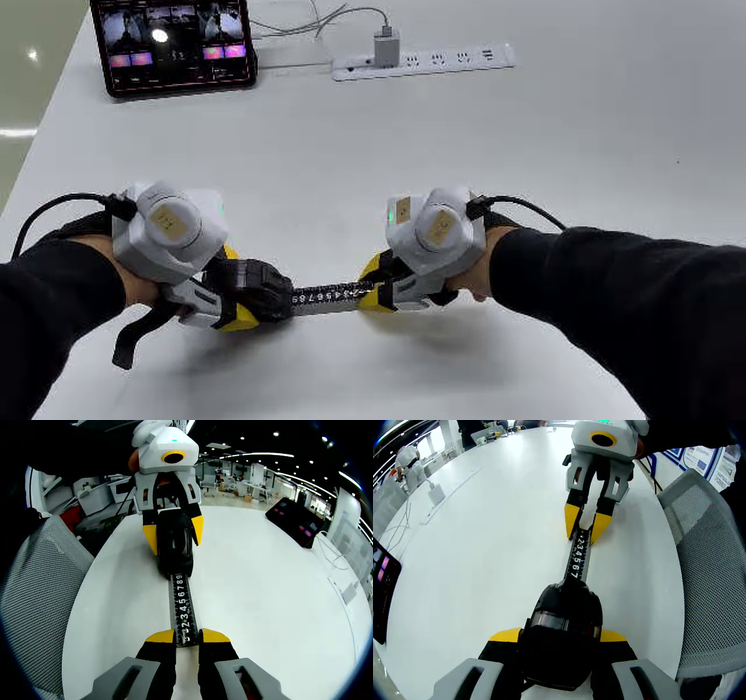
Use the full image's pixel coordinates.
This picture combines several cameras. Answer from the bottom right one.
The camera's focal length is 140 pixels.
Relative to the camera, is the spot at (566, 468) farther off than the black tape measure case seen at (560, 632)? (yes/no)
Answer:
Yes
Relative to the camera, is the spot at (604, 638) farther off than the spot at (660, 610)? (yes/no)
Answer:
No
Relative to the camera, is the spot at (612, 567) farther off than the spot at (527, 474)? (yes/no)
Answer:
No
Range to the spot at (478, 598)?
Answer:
Around 156 millimetres
